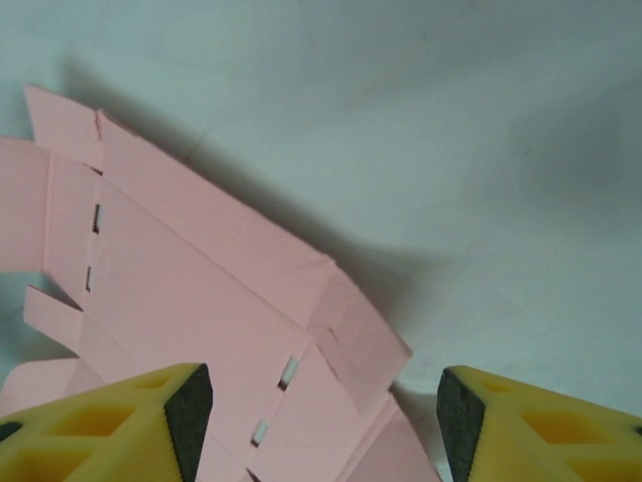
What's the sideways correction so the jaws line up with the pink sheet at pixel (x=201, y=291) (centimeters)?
6.3 left
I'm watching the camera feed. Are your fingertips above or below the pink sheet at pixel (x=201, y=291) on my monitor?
below
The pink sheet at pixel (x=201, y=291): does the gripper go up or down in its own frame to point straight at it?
down
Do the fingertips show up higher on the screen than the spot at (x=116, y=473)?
yes
